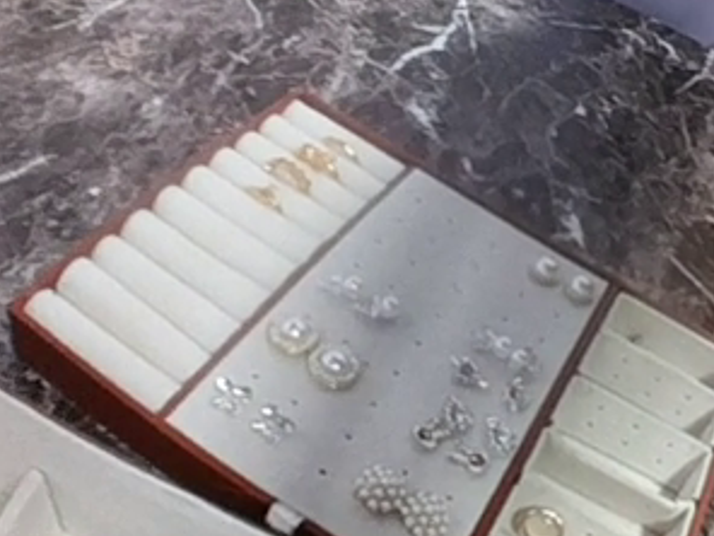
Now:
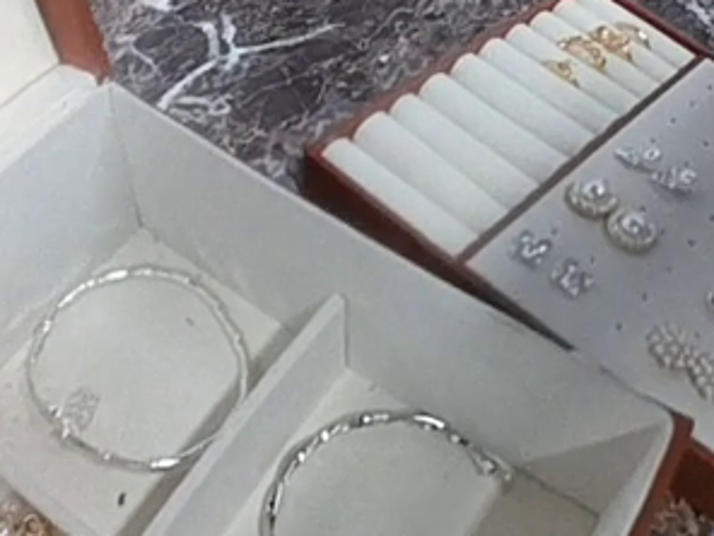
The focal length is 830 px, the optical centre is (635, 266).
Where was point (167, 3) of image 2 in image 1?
out of view
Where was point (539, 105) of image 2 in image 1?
[241, 236]
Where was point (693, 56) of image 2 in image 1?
[402, 168]
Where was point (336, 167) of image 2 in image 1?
[39, 324]
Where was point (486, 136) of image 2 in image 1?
[185, 277]
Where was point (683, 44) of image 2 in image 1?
[393, 155]
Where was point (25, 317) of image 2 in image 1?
out of view
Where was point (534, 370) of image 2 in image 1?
out of view
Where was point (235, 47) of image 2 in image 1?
out of view
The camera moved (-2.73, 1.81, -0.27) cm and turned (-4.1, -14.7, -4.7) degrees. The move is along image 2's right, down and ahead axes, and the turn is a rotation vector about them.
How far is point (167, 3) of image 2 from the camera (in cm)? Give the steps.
In image 1: out of view, so can't triangulate
Estimated depth: about 28.4 cm
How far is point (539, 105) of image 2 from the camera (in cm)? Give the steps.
In image 1: (241, 236)
Lens distortion: too large to triangulate
Estimated depth: about 27.6 cm
